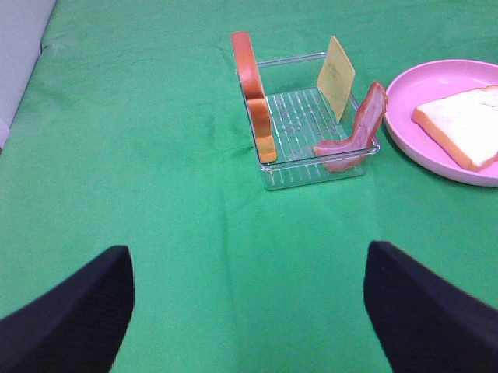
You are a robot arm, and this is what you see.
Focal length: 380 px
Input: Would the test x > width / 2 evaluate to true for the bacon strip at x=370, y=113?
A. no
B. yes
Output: B.
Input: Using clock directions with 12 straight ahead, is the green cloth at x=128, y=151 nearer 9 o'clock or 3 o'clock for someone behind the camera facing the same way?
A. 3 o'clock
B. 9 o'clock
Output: B.
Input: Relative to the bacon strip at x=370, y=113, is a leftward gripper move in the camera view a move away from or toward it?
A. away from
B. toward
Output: A.
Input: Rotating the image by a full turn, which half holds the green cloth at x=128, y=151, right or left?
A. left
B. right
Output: A.
